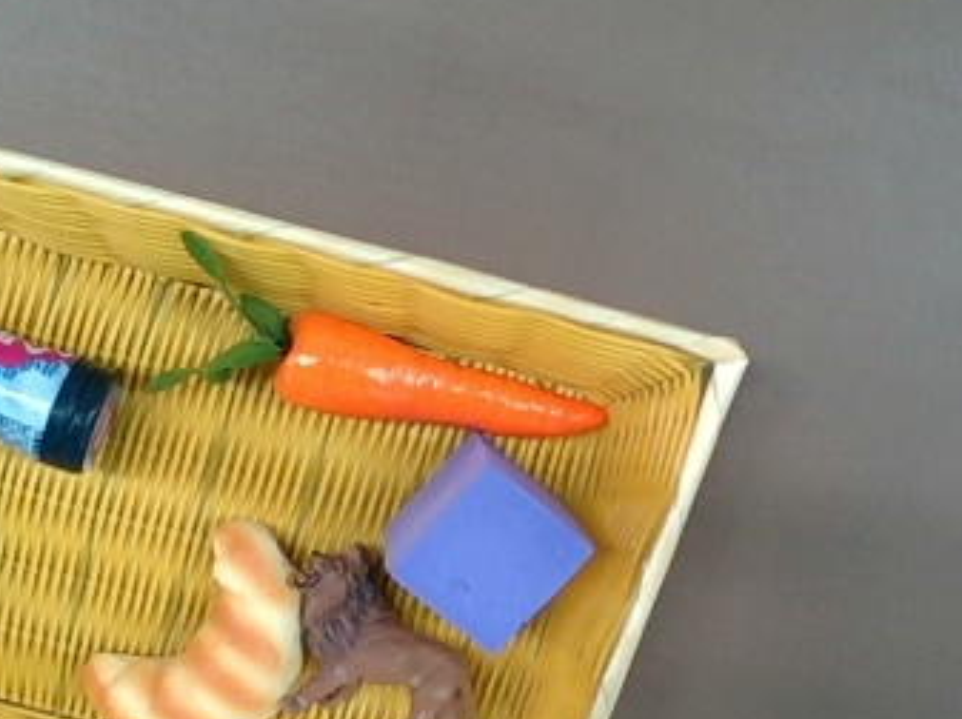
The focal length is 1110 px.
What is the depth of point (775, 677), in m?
0.528
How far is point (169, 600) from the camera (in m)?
0.518
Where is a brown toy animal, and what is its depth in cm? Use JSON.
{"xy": [361, 646], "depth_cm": 49.2}
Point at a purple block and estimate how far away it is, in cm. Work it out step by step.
Location: (481, 546)
Endpoints: (423, 489), (544, 602)
Size in pixels = √((544 − 423)² + (602 − 489)²) = 166 px
Physical size ≈ 7.0 cm
Distance from the camera = focal length × physical size ÷ size in pixels = 1110 × 7.0 ÷ 166 = 46.8 cm
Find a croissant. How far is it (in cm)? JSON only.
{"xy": [195, 697], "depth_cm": 49.3}
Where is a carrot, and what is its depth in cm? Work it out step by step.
Location: (341, 363)
Endpoints: (253, 329), (603, 410)
Size in pixels = √((603 − 253)² + (410 − 329)²) = 359 px
Physical size ≈ 15.4 cm
Distance from the camera = focal length × physical size ÷ size in pixels = 1110 × 15.4 ÷ 359 = 47.6 cm
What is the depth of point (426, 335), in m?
0.470
